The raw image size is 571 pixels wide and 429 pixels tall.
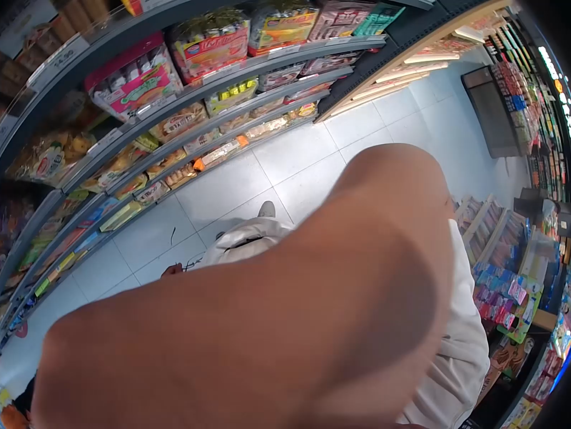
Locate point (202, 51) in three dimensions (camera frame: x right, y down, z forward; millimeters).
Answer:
(-156, -334, 328)

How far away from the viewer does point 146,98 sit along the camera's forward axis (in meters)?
0.354

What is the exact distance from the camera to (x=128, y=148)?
507mm

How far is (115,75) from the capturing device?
252 mm

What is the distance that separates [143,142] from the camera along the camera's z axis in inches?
21.65

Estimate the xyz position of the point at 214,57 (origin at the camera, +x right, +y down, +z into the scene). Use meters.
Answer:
(-0.150, -0.363, 0.389)

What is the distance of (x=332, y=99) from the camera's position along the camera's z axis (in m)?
1.191

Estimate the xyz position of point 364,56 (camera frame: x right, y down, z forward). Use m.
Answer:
(0.379, -0.719, 0.762)

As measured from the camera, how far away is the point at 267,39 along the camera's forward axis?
0.413m

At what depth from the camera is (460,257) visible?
16.1 centimetres

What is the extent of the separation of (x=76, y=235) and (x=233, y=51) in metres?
1.151

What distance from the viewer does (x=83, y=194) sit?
0.567 metres

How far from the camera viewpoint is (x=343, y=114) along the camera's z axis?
5.352 ft
